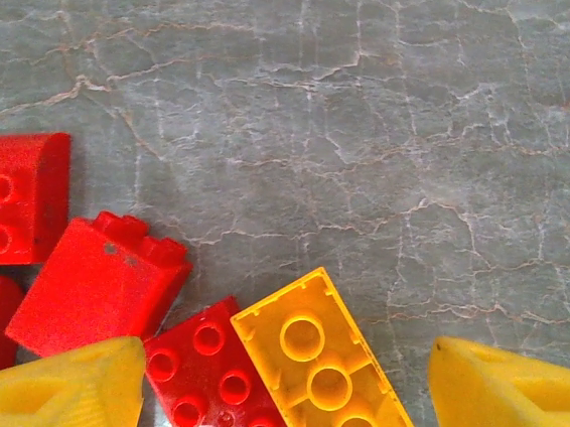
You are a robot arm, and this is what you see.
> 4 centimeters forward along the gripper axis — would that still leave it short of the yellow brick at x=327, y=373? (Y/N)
N
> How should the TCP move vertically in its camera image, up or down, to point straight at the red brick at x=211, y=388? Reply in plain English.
Down, toward the red brick at x=211, y=388.
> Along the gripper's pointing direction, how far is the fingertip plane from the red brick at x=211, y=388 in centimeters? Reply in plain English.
The red brick at x=211, y=388 is 1.3 centimeters ahead.
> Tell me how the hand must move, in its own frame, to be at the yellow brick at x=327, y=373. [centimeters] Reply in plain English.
Shift 1.2 centimeters right, 2.3 centimeters down and 1.5 centimeters forward.
